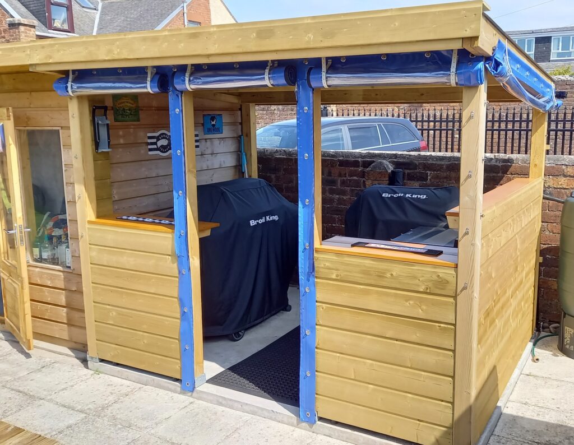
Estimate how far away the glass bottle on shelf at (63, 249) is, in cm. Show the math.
Endpoints: (62, 234), (65, 267)
Physical size ≈ 31.7 cm
Size in the image = √((65 - 62)² + (267 - 234)²) = 33 px
Focal length ≈ 580 px
Distance = focal length · physical size / size in the image = 580 · 31.7 / 33 = 557.2 cm
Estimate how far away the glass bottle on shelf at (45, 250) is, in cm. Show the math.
Endpoints: (46, 235), (45, 263)
Physical size ≈ 27.7 cm
Size in the image = √((46 - 45)² + (263 - 235)²) = 28 px
Distance = focal length · physical size / size in the image = 580 · 27.7 / 28 = 573.8 cm
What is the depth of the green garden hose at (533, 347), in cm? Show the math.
Endpoints: (554, 333), (533, 362)
Physical size ≈ 34.3 cm
Size in the image = √((554 - 533)² + (362 - 333)²) = 36 px
Distance = focal length · physical size / size in the image = 580 · 34.3 / 36 = 552.6 cm
